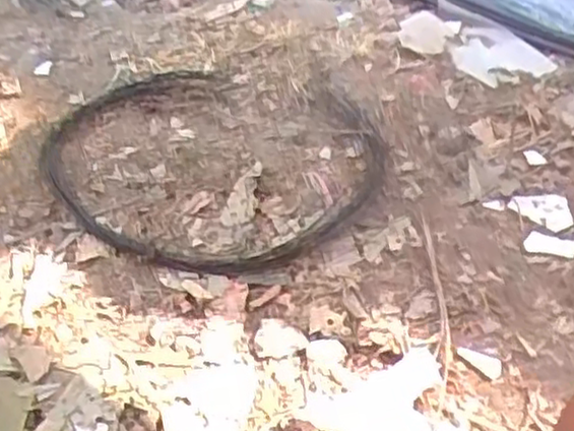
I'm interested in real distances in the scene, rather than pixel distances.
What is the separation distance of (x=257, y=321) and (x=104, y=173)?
0.282m

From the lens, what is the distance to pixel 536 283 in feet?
2.514

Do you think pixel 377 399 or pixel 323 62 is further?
pixel 323 62

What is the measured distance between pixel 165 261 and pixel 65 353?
0.454 ft

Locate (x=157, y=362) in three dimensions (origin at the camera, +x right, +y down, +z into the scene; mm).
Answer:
(-121, 138, 712)

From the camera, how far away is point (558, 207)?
85.0 centimetres

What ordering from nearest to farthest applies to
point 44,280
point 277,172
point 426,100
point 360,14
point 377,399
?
point 377,399, point 44,280, point 277,172, point 426,100, point 360,14

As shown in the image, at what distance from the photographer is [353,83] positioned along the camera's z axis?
1.039 m

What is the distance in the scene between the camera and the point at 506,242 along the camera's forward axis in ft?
2.662

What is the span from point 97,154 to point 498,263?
0.482 m

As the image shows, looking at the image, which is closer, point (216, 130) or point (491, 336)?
point (491, 336)

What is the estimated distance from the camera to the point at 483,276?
0.766 m

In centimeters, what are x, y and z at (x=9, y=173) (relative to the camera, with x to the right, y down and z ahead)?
(-32.4, -4.9, 88.5)

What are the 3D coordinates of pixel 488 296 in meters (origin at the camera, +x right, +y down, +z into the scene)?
(0.198, 0.080, 0.746)

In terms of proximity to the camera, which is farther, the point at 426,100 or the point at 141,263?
the point at 426,100

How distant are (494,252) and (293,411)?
285mm

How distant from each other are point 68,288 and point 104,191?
141mm

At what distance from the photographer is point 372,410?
652 mm

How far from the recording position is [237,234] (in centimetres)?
81.9

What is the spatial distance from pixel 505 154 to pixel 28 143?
1.877ft

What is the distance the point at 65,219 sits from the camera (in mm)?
818

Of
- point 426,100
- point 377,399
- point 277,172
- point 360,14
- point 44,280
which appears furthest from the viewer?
point 360,14

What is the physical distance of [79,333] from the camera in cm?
73.3
